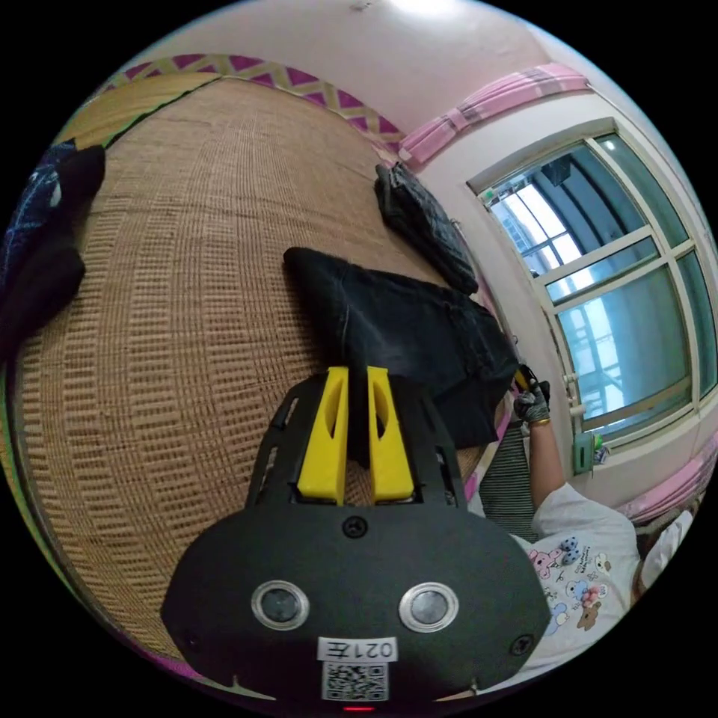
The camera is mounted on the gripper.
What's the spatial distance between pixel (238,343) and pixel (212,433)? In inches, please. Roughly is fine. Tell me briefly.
Measured in 3D, the distance from pixel (238,343) to pixel (212,433) is 3 inches.

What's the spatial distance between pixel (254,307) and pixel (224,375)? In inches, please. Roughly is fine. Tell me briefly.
Measured in 3D, the distance from pixel (254,307) to pixel (224,375) is 3 inches.

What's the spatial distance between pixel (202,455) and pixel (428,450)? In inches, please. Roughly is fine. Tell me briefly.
Measured in 3D, the distance from pixel (202,455) to pixel (428,450) is 6 inches.

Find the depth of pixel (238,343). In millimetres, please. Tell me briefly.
The depth of pixel (238,343) is 155 millimetres.

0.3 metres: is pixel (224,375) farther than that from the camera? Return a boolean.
False

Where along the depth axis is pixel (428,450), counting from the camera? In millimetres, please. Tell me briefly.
Pixel (428,450) sits 73 millimetres from the camera.

